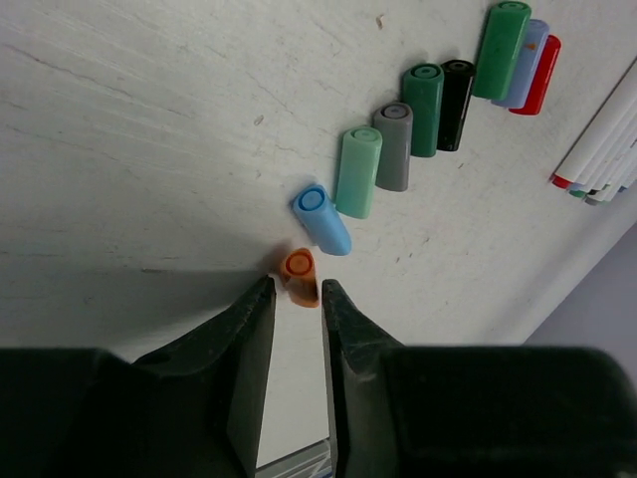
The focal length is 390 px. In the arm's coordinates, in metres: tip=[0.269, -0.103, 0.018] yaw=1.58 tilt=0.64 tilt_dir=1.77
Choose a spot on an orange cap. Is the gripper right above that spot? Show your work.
Orange cap: at (299, 276)
Spot straight below the gripper: (297, 286)
Gap right in the picture ≈ -0.001 m
Gap up in the picture ≈ 0.009 m
Picture right, in the arm's axes = (cos(yaw), sin(yaw)) = (cos(1.58), sin(1.58)) = (-0.009, 1.000)
Picture up, in the arm's axes = (-sin(yaw), cos(yaw)) = (-1.000, -0.009)
Move = gap right · picture right + gap up · picture up = -0.001 · (-0.009, 1.000) + 0.009 · (-1.000, -0.009) = (-0.009, -0.001) m
Goal = tip + move = (0.269, -0.103) + (-0.009, -0.001) = (0.260, -0.104) m
Distance to move = √((-0.009)² + (-0.001)²) = 0.009 m
Lined up (within 0.02 m)? 0.009 < 0.02, so yes
